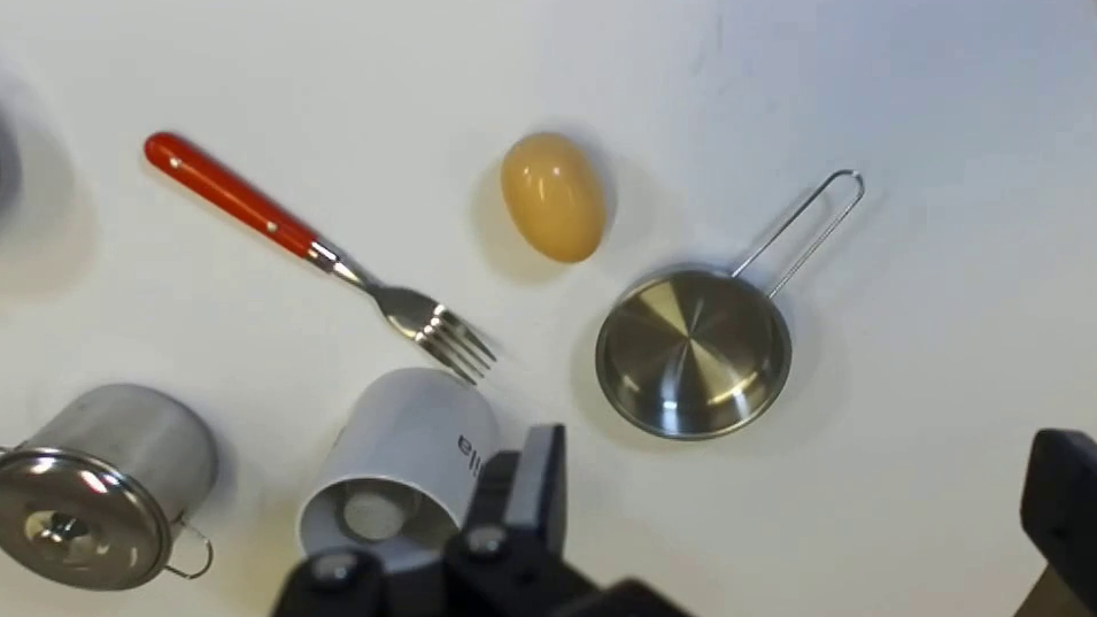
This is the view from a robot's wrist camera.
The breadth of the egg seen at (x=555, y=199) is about 1.7 in.
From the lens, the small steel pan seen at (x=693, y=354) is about 16.8 in away.
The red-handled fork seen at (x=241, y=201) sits 15.9 in from the camera.
